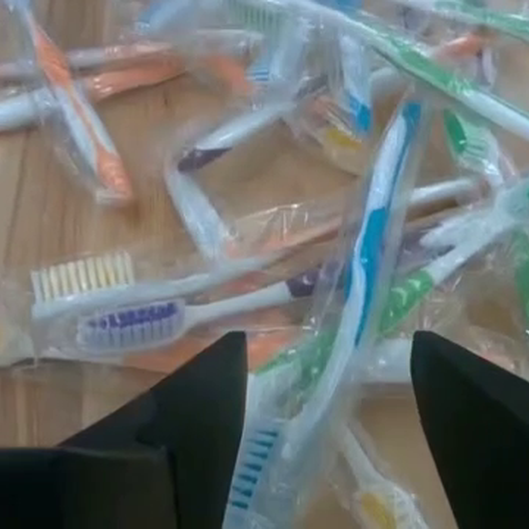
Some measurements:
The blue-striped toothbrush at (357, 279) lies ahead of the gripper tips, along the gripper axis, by 3.5 cm.
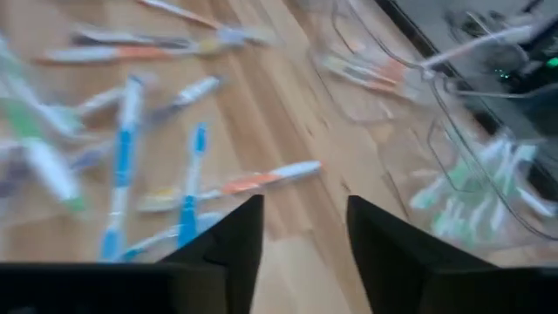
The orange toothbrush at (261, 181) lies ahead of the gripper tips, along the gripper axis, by 15.5 cm.
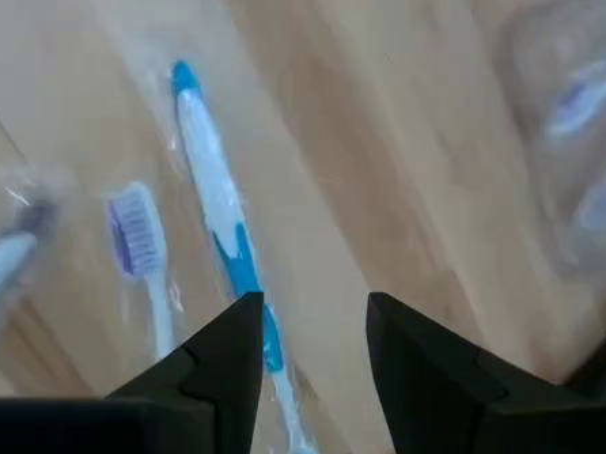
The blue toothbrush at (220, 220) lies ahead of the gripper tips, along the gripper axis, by 5.5 cm.
